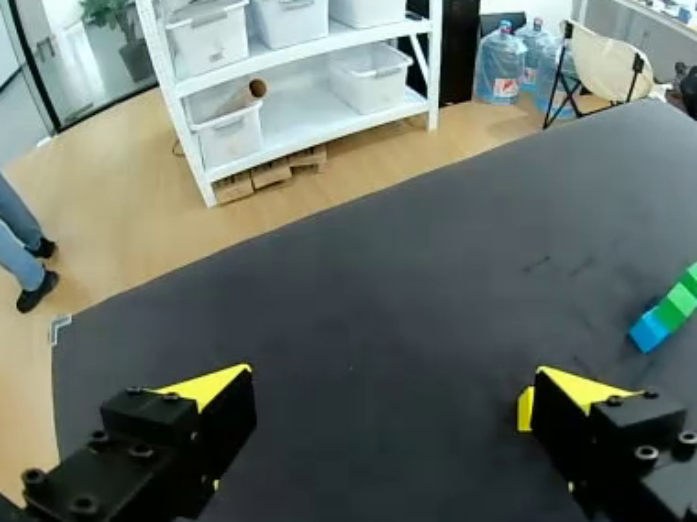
**Let me know whether pixel <553, 246> is farther from the camera than 0.2 meters.**
Yes.

**Is the gap between the camera and pixel <475, 76> smaller than 0.96 meters?**
No.

**Between pixel <72, 88> and pixel <215, 195>, which is nearer the lens? Use a full sentence.**
When pixel <215, 195> and pixel <72, 88> are compared by distance to the camera, the closer is pixel <215, 195>.

**What's the camera depth reading for pixel <536, 515>? I need it in m. A rough figure will do. Use a full sentence.**
Seen from the camera, pixel <536, 515> lies at a depth of 0.2 meters.

